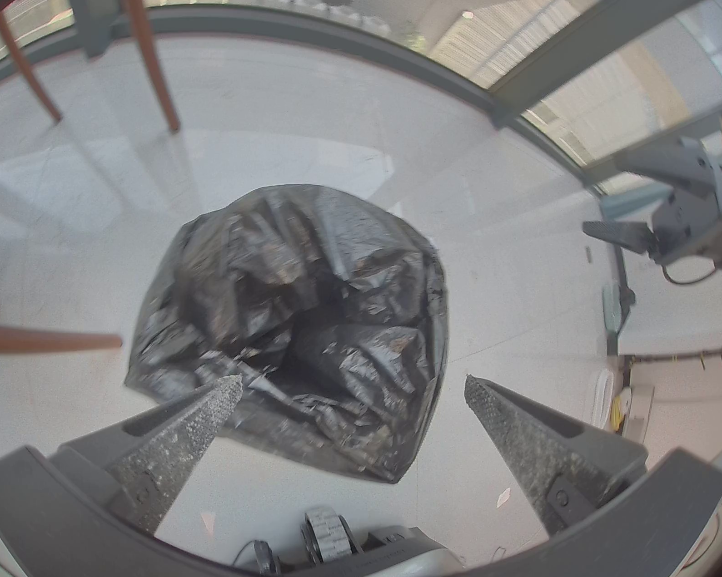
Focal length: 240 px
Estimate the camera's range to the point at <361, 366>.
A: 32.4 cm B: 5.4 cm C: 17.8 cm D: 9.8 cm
C: 17.8 cm

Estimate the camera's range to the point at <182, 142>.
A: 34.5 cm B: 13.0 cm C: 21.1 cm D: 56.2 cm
A: 34.5 cm

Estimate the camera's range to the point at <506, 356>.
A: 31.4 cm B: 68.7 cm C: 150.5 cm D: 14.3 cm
B: 68.7 cm

